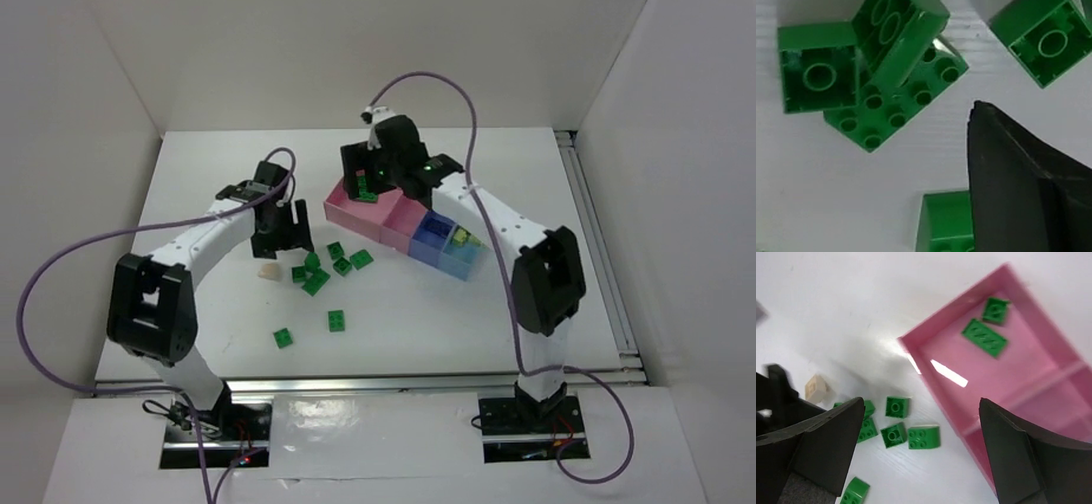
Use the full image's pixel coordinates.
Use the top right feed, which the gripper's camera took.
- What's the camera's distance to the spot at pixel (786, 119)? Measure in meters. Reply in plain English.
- From where the picture was taken, the spot at pixel (786, 119) is about 0.229 m away.
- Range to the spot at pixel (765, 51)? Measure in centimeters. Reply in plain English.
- The z-distance from the camera to the spot at pixel (765, 51) is 20.5 cm.
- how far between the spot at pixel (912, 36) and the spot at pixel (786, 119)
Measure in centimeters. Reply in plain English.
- The straight-line distance between the spot at pixel (912, 36) and the spot at pixel (786, 119) is 9.0 cm.
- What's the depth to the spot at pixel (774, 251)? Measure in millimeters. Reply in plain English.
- The camera is separated from the spot at pixel (774, 251) by 281 mm.
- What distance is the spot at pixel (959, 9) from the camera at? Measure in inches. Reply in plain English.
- Measured from the camera, the spot at pixel (959, 9) is 8.7 in away.
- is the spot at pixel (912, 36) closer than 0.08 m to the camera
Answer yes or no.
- No.
